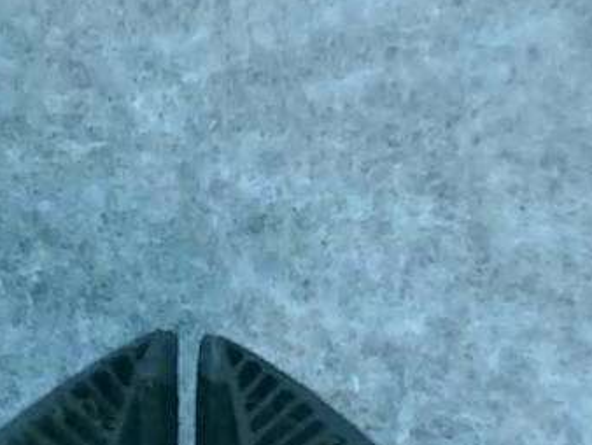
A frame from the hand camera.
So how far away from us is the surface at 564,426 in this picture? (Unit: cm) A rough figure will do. 14 centimeters or so.
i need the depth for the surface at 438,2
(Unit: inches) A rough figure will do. Roughly 6 inches.
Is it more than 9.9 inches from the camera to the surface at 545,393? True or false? false
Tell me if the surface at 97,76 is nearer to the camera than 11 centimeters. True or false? false
